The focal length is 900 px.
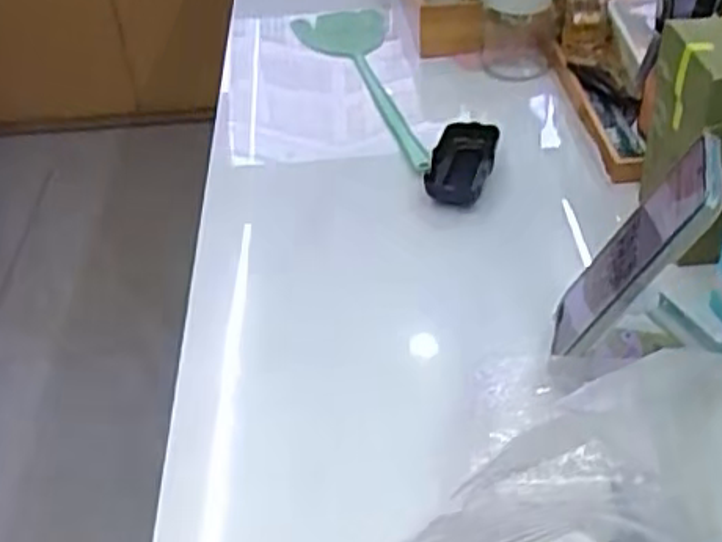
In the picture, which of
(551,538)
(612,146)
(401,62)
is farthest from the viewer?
(401,62)

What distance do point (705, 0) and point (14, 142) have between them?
6.078 ft

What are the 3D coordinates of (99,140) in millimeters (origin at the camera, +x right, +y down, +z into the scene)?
(-600, -300, 2098)

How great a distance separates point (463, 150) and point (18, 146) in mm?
1699

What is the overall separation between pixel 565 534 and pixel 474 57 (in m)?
0.61

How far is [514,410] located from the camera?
0.57 metres

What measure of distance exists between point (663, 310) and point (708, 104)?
145mm

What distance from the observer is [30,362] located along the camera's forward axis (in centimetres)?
192.4

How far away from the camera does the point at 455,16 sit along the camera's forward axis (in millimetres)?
926

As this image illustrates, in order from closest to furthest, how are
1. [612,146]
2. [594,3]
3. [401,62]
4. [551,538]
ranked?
[551,538] → [612,146] → [594,3] → [401,62]

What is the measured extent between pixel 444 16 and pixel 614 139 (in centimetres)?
22.9

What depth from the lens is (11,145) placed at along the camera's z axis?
7.281 feet

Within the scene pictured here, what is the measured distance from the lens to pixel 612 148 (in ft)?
2.77

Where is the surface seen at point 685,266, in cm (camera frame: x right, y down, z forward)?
(25.2, -0.4, 68.5)

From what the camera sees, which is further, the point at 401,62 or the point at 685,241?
the point at 401,62

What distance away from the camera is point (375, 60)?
1.09 meters

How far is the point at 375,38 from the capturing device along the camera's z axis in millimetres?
1041

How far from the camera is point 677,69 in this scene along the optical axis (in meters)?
0.64

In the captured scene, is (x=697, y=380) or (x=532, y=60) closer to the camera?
(x=697, y=380)

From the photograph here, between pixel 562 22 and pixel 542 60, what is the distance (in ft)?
0.14

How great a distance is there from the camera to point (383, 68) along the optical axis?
1.09 m

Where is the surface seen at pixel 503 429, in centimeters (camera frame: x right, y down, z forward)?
(9.1, 10.1, 56.5)
